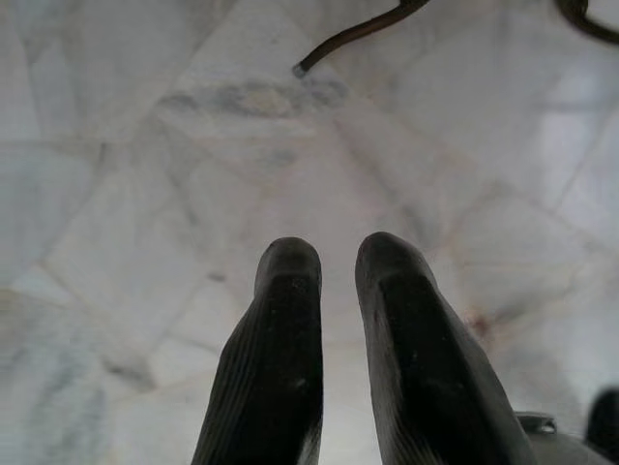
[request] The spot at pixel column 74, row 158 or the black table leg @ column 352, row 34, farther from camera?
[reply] It's the spot at pixel column 74, row 158.
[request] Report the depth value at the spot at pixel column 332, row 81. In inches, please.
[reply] Depth: 29.3 inches.
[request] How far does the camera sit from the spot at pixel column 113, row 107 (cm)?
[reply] It's 82.8 centimetres away.
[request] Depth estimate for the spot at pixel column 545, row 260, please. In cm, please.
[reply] Somewhere near 61.5 centimetres.
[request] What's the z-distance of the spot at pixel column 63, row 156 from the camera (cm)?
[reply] Its depth is about 83.2 centimetres.
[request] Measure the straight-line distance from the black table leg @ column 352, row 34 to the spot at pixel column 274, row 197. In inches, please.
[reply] roughly 12.1 inches
